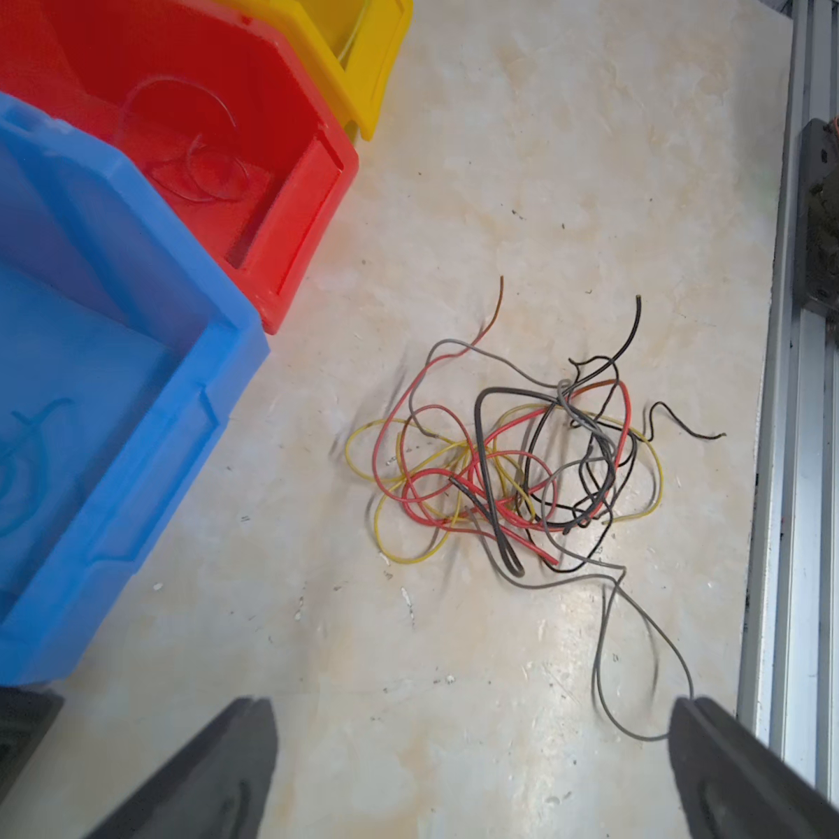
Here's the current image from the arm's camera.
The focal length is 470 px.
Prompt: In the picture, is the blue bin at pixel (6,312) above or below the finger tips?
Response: Above

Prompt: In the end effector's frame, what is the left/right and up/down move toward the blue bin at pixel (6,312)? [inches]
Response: 8.8 inches to the left; 1.5 inches up

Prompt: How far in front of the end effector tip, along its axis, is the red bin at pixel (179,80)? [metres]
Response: 0.241 metres

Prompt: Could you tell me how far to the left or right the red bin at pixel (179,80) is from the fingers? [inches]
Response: 5.8 inches to the left

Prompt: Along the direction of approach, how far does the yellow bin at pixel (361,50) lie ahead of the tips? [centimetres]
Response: 27.8 centimetres

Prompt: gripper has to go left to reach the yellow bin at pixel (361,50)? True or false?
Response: True

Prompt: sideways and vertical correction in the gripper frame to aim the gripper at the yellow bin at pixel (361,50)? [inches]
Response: 2.2 inches to the left; 6.1 inches up

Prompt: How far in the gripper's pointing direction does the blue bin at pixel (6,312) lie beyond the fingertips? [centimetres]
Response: 17.2 centimetres

